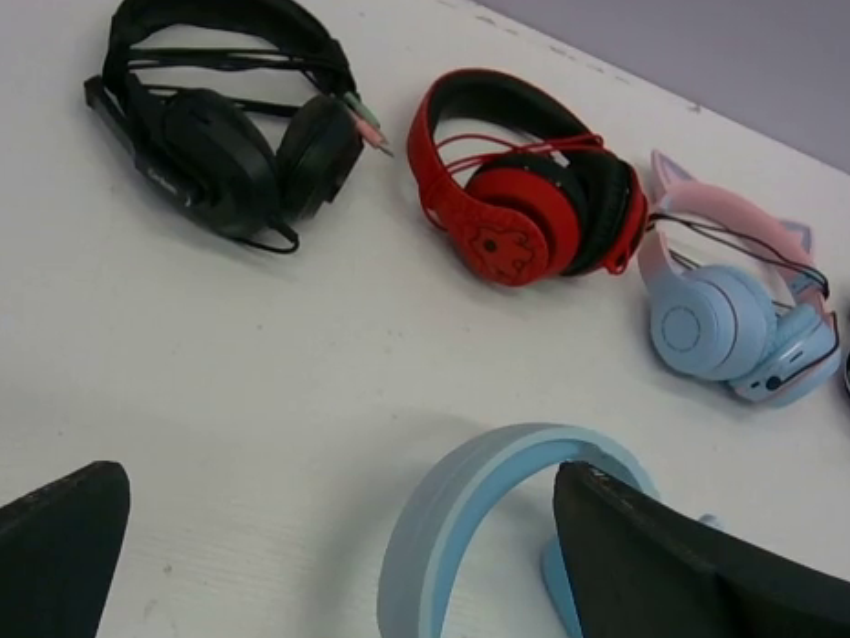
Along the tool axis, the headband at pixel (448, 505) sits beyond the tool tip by 8.9 cm.
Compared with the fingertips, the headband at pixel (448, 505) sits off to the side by 4.4 cm to the right.
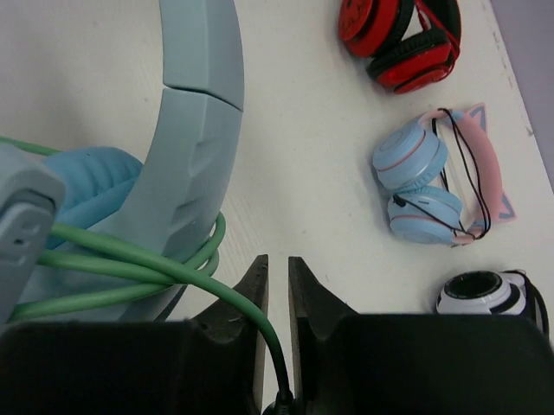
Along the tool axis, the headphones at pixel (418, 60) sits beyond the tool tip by 28.4 cm.
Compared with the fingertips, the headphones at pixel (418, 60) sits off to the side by 15.4 cm to the right.
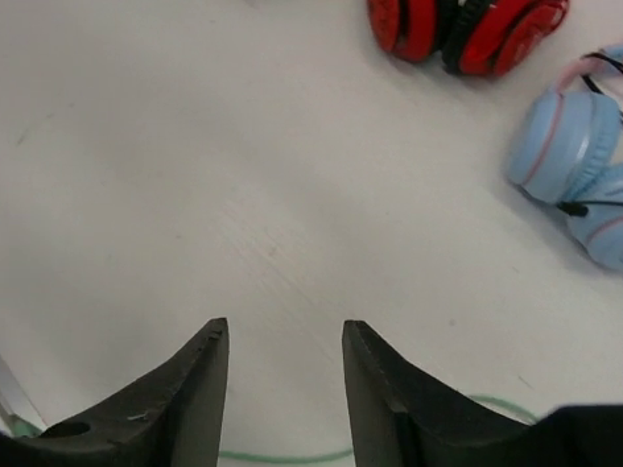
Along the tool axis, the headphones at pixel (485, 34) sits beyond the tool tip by 29.3 cm.
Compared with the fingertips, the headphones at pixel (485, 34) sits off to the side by 15.0 cm to the right.
